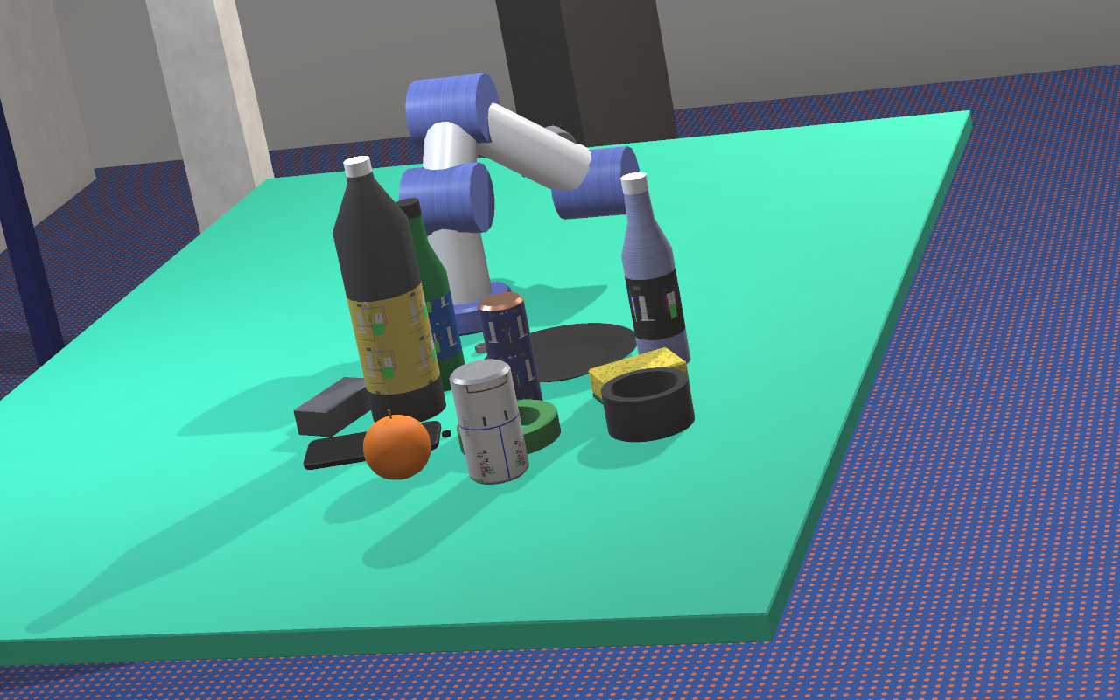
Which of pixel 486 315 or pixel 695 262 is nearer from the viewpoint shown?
pixel 486 315

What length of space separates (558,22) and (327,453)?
6.006ft

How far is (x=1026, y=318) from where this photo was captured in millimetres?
5286

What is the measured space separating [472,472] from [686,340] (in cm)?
36.6

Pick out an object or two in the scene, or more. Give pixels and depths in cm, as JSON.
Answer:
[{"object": "block", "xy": [333, 409], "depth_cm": 285.7}]

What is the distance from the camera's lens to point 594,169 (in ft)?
10.43

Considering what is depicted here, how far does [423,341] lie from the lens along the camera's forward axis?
111.58 inches

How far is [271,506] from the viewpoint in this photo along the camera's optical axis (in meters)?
2.69

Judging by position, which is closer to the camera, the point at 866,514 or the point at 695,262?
the point at 695,262

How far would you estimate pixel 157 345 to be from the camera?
3.30 m

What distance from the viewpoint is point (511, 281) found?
3290 mm

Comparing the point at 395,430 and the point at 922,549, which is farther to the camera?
the point at 922,549

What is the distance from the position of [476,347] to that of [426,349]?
20.6 cm

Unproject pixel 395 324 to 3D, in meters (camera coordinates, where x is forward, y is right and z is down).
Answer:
(2.809, -0.188, -0.030)

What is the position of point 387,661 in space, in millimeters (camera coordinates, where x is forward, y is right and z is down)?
(4273, -301, 541)

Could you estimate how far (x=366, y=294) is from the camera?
2799mm

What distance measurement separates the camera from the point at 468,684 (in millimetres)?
4134

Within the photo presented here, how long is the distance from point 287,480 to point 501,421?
29.1 centimetres
